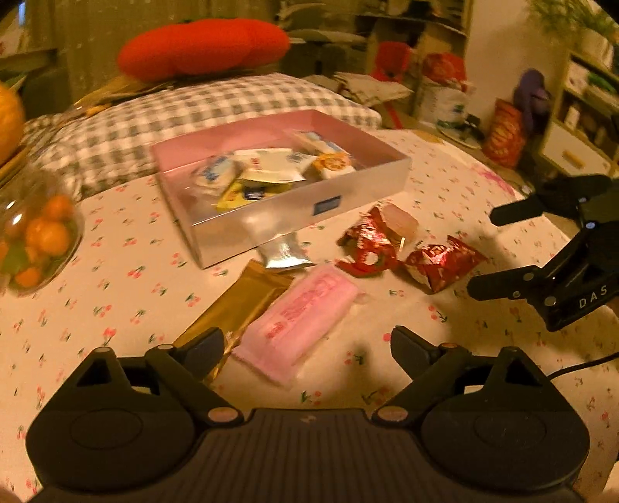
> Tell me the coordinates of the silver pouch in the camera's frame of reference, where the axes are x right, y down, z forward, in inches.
(-0.8, -0.3, 8.8)
